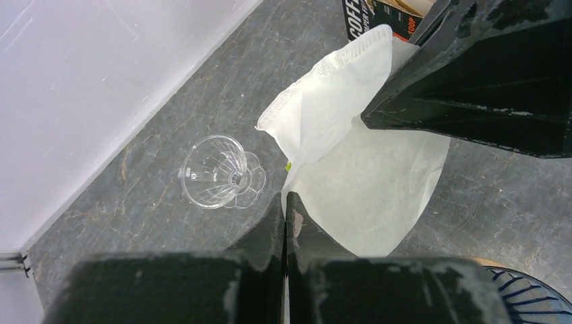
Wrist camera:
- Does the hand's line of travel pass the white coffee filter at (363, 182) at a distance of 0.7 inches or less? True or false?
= False
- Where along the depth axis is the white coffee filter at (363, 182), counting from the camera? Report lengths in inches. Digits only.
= 6.3
